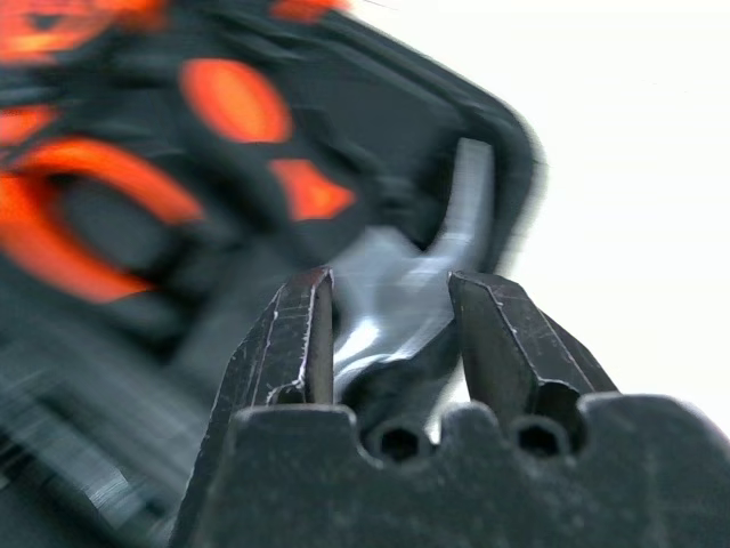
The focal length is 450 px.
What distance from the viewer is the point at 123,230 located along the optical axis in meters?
0.10

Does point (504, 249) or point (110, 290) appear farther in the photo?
point (504, 249)

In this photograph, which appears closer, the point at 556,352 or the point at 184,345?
the point at 556,352

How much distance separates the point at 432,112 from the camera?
0.492 feet

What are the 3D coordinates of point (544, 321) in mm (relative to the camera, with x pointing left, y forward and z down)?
(-27, 68, 8)

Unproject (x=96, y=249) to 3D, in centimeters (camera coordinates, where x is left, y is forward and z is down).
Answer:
(6.1, 10.3, -0.4)

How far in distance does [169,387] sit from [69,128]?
6.7 cm

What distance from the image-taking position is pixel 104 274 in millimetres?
101

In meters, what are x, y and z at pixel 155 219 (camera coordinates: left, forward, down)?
(0.048, 0.105, -0.011)

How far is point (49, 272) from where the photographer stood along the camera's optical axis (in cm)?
9.9

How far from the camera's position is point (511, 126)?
0.14 metres

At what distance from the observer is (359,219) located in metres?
0.12

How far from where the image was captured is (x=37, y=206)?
0.336 feet

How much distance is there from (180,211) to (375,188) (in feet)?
0.16

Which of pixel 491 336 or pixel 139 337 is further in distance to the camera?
pixel 139 337

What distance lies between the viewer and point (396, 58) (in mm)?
151

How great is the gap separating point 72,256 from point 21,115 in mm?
39

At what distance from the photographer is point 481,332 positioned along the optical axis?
0.08m

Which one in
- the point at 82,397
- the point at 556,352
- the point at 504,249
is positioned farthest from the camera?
the point at 504,249

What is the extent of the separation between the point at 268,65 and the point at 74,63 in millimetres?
47

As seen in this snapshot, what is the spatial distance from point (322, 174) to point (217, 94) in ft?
0.10

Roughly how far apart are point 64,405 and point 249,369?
60 millimetres

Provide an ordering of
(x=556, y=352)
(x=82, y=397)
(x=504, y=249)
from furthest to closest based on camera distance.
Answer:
1. (x=504, y=249)
2. (x=82, y=397)
3. (x=556, y=352)
